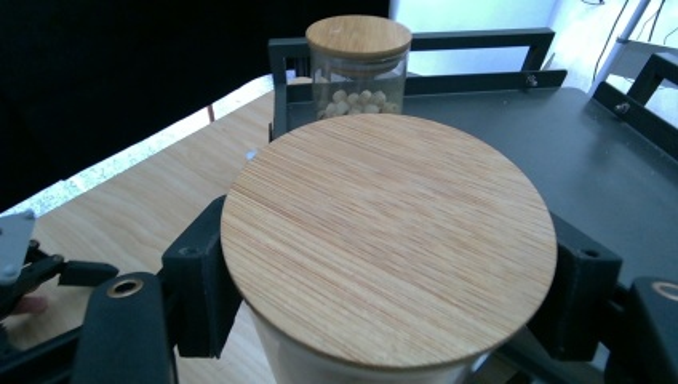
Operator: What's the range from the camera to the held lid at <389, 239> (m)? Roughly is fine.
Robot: About 0.07 m
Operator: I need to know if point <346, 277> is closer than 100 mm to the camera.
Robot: Yes
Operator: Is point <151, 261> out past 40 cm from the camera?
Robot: No
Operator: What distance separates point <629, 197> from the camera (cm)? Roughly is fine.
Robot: About 21 cm
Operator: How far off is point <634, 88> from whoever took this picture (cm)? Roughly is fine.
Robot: About 26 cm
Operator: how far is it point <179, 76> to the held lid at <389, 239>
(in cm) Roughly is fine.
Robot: About 127 cm
